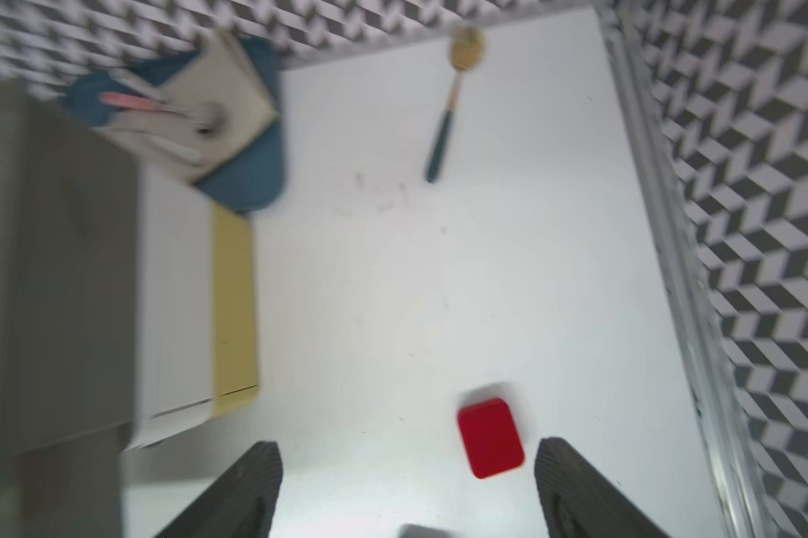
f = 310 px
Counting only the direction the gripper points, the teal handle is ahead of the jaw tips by 31 cm.
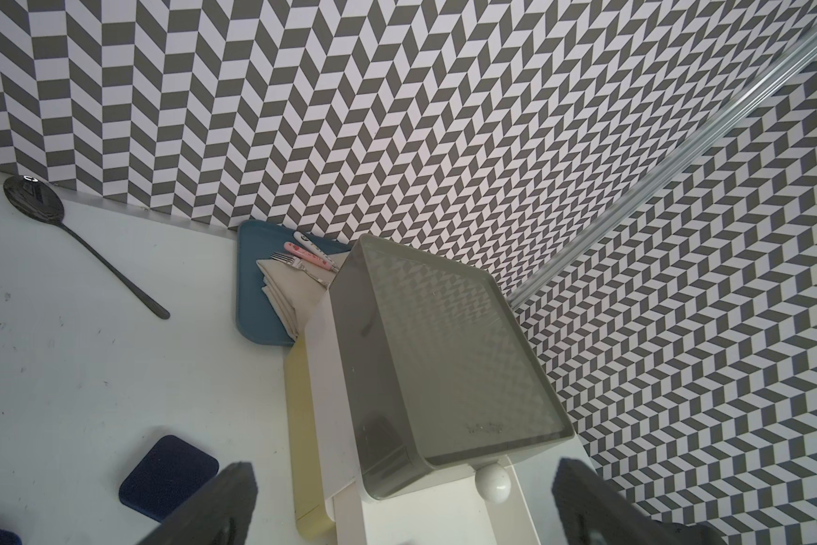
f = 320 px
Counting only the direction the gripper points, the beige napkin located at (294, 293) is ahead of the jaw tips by 33 cm.
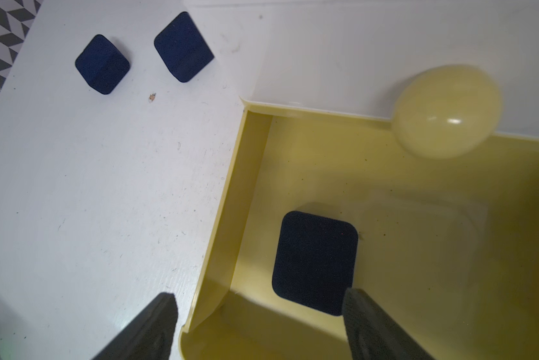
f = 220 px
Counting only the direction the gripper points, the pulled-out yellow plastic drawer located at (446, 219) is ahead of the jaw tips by 6 cm.
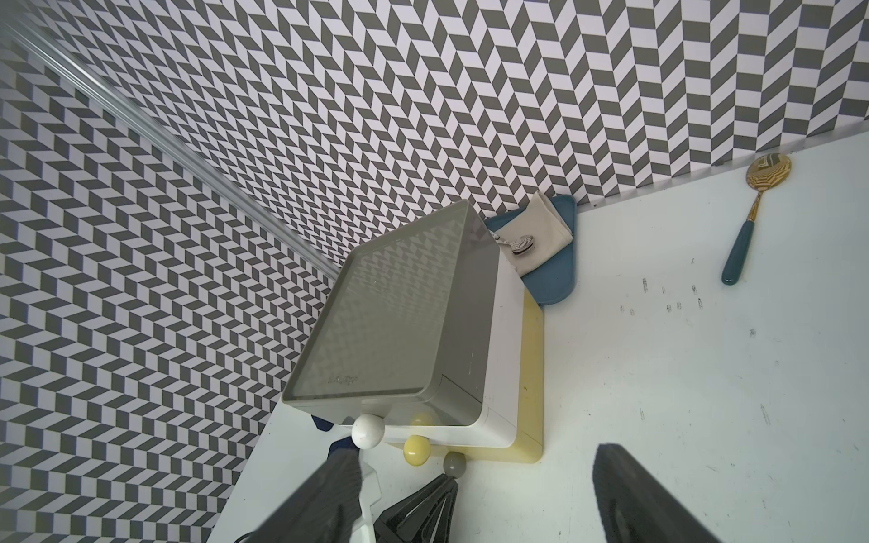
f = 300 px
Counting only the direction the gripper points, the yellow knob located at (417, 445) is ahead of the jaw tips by 14 cm.
